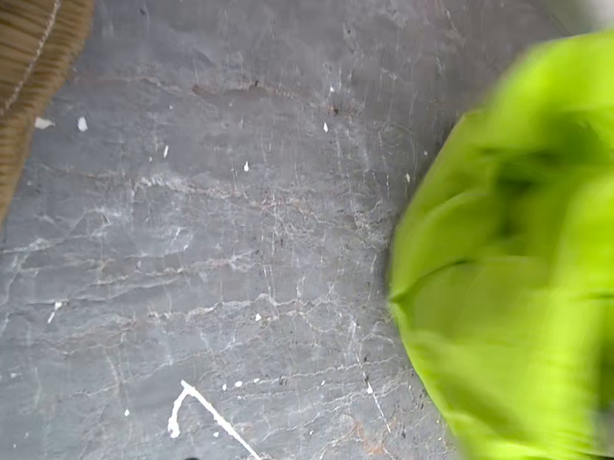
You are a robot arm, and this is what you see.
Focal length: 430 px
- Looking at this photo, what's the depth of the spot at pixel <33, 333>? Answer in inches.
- About 8.5in from the camera.
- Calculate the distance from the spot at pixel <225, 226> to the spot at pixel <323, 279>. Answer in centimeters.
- Looks like 6.6cm.
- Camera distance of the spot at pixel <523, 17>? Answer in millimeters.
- It's about 391mm away.
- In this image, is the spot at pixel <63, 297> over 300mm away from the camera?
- nope
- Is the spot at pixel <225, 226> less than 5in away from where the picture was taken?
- nope
